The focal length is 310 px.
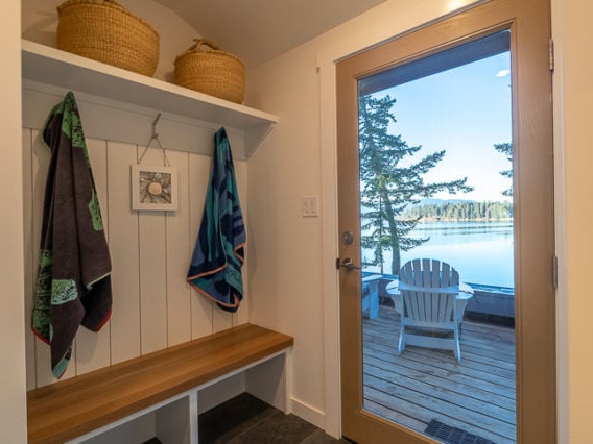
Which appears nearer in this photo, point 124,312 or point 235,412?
point 124,312

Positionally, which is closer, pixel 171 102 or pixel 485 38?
pixel 485 38

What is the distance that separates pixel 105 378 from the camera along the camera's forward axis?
1426 millimetres

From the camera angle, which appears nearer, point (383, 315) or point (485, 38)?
point (485, 38)

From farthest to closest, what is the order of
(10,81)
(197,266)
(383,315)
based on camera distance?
1. (197,266)
2. (383,315)
3. (10,81)

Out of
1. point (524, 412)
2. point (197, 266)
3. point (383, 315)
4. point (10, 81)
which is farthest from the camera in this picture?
point (197, 266)

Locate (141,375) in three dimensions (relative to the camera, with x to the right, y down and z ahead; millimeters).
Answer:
(-716, 713, 1449)

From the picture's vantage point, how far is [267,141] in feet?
6.55

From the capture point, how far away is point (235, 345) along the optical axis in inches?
70.0

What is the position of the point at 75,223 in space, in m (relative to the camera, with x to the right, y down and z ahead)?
(-0.94, 0.01, 1.34)

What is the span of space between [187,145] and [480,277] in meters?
1.66

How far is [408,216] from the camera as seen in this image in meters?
1.46

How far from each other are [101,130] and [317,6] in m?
1.24

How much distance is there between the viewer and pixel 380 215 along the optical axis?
5.05ft

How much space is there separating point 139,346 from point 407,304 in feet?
4.57

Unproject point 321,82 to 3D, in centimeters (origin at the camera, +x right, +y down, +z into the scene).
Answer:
(14, -76, 169)

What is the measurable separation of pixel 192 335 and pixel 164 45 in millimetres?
1724

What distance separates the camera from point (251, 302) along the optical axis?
216 centimetres

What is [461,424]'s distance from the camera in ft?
4.31

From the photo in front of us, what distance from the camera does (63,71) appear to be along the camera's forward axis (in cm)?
125

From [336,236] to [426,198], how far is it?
0.49 metres

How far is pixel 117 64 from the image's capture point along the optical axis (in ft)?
4.28

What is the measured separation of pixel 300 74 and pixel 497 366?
174cm
